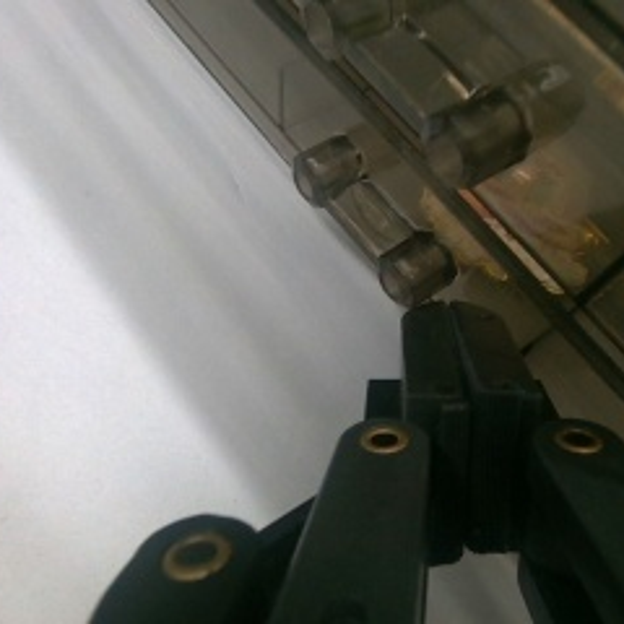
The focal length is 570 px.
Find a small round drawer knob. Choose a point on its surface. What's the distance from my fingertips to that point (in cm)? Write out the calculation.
Where the fingertips would meet: at (431, 344), depth ≈ 11.2 cm
Small round drawer knob: at (417, 269), depth ≈ 8.8 cm
Ahead = object depth - fingertip depth = 8.8 - 11.2 = -2.4 cm
Right of the fingertips ≈ -0.4 cm
Down from the fingertips ≈ -1.3 cm
Straight-line distance = sqrt(ahead^2 + right^2 + down^2) = sqrt((-2.4)^2 + (-0.4)^2 + (-1.3)^2) = 2.8 cm
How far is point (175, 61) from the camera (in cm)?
13.6
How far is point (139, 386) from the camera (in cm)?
10.3
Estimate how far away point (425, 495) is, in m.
0.056
